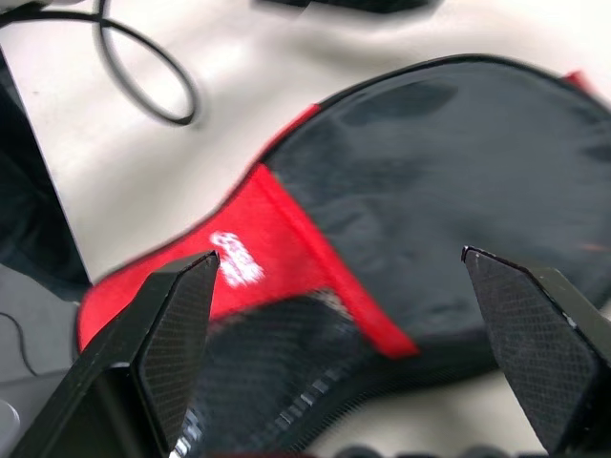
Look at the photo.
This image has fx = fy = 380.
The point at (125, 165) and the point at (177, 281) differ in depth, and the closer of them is the point at (177, 281).
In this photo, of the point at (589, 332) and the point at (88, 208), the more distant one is the point at (88, 208).
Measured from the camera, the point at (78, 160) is 10.6 inches away.
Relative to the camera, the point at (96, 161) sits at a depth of 10.4 inches.
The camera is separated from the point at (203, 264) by 3.7 inches.
